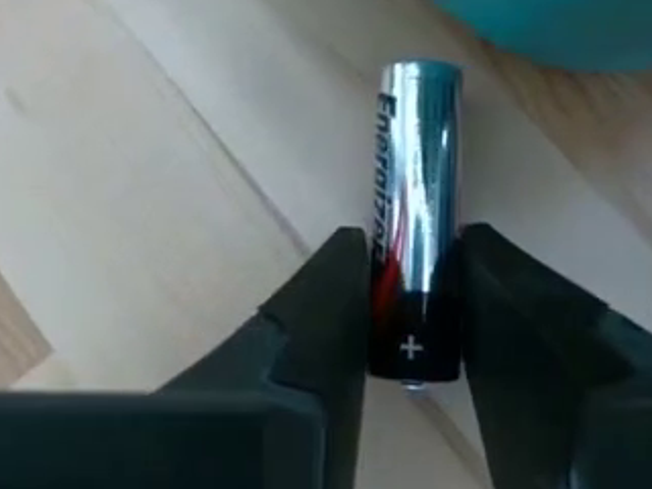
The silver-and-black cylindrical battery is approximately 0.011 m in width.
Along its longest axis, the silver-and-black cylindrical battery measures 0.044 m.
